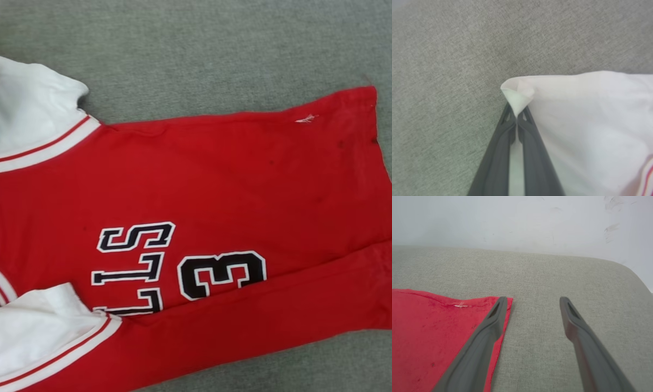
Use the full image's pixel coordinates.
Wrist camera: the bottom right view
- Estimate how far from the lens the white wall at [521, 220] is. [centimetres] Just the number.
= 46.9
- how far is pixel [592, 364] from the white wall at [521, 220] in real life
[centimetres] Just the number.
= 50.5
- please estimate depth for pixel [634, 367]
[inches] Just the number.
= 6.3
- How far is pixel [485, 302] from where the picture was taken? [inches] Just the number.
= 8.7
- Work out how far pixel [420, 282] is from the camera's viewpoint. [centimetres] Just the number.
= 26.1
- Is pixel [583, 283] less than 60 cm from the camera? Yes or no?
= Yes.
